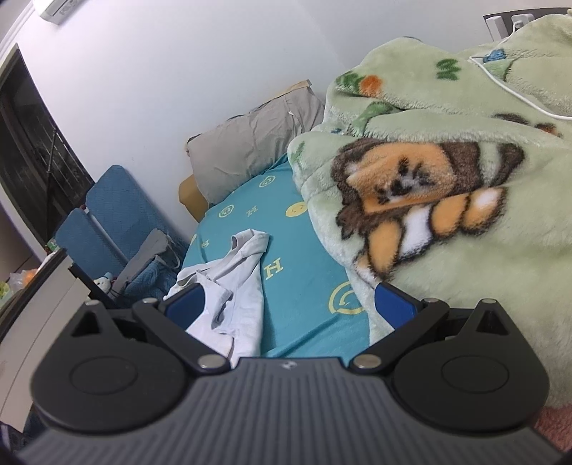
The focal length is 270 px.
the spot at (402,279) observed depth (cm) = 16.1
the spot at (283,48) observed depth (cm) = 113.2
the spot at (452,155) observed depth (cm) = 17.2
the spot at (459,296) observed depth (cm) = 12.1
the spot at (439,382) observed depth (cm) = 4.4
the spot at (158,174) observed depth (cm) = 129.1
